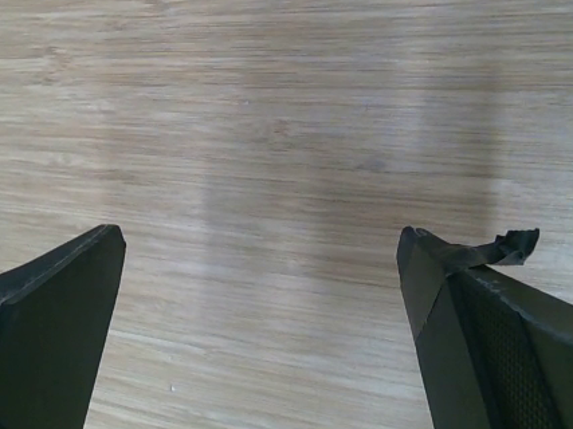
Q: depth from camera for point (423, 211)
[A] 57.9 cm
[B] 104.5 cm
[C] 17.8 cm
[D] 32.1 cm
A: [C] 17.8 cm
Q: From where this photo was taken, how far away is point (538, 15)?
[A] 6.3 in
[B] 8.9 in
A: [A] 6.3 in
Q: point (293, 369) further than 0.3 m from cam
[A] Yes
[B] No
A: [B] No
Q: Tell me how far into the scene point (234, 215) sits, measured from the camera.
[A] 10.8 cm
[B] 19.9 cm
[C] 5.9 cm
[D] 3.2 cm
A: [B] 19.9 cm
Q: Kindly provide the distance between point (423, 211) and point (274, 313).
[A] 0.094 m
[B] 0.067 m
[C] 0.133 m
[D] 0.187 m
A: [B] 0.067 m
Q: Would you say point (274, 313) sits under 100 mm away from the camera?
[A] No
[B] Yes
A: [A] No
